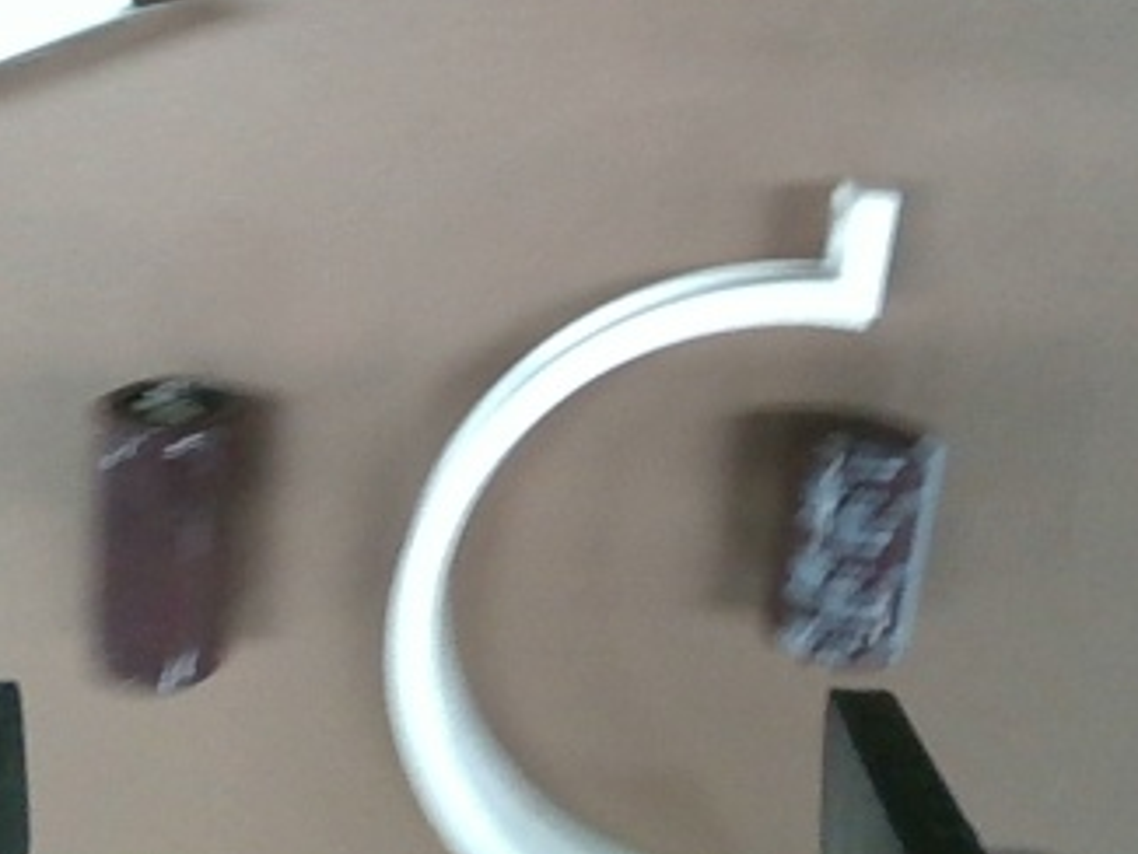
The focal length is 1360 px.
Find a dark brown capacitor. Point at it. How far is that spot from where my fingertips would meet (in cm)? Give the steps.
Where the fingertips would meet: at (423, 762), depth: about 16.4 cm
Dark brown capacitor: at (173, 428), depth: about 28.1 cm
Forward = object depth - fingertip depth = 28.1 - 16.4 = 11.7 cm
Right of the fingertips: about -5.9 cm
Down from the fingertips: about -2.5 cm
Straight-line distance = sqrt(forward^2 + right^2 + down^2) = sqrt(11.7^2 + (-5.9)^2 + (-2.5)^2) = 13.3 cm
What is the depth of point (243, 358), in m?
0.298
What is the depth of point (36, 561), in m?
0.313
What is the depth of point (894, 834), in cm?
12.0
